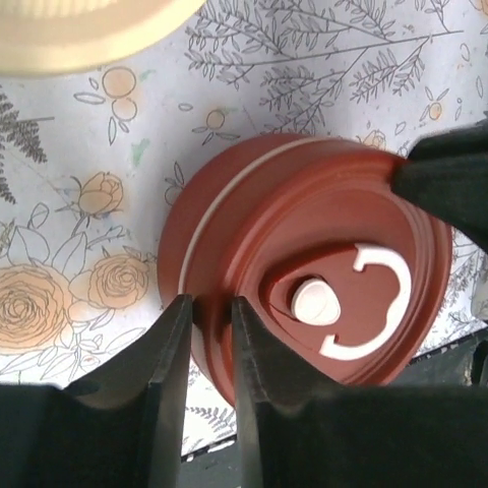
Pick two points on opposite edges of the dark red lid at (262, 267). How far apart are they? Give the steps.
Real size ~ 12.2 cm
Edges: (158, 283), (451, 240)
Size in the image = sqrt((451 - 158)**2 + (283 - 240)**2) = 296 px
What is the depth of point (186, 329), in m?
0.123
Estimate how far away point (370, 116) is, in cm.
22.0
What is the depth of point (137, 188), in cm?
18.2
